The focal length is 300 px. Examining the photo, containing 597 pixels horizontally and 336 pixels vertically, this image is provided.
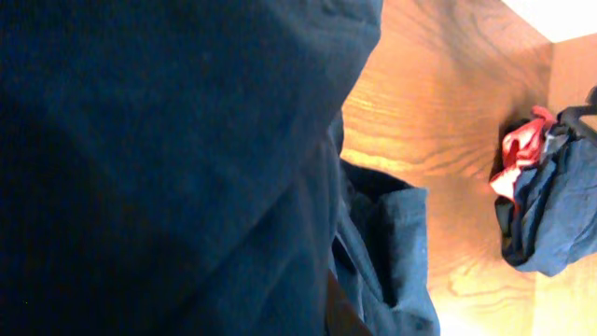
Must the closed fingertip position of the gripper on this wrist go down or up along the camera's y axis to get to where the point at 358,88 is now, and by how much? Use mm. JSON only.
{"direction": "up", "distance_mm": 136}

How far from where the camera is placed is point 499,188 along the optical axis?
600 mm

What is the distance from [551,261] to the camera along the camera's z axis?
0.581m

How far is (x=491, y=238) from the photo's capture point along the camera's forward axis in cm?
61.4

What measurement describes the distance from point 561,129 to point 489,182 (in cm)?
16.0

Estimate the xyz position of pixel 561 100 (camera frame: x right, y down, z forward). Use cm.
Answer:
(63.0, -16.5, 72.7)

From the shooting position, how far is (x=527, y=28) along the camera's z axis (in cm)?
66.7

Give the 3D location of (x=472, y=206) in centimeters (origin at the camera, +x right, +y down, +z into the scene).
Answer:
(32.1, 7.2, 56.5)

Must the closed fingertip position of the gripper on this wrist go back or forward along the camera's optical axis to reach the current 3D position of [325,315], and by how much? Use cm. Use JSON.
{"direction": "back", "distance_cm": 3.3}

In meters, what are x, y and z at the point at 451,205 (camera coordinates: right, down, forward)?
(0.260, 0.065, 0.523)

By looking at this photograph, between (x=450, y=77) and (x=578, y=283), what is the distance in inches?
23.89

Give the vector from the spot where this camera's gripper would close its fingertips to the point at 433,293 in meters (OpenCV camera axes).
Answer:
(0.223, 0.176, 0.410)

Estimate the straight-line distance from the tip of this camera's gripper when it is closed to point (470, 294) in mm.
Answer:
620

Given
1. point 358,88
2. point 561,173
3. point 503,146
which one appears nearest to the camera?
point 358,88

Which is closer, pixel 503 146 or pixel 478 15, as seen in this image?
pixel 478 15

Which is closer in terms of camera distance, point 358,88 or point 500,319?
point 358,88

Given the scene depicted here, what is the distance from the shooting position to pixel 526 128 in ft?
1.949

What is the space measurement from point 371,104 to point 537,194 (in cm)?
40.4

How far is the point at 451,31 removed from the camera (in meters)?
0.501

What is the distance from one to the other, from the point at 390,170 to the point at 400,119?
0.075m

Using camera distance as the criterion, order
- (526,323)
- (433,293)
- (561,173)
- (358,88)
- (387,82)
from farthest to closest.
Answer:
(526,323) → (561,173) → (433,293) → (387,82) → (358,88)

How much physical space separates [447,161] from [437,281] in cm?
20.3

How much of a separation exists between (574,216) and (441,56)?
404 millimetres

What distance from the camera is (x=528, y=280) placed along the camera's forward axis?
73.4 cm

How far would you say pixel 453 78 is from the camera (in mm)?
511

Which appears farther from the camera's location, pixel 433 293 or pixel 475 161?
pixel 475 161

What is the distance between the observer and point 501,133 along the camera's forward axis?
2.025 feet
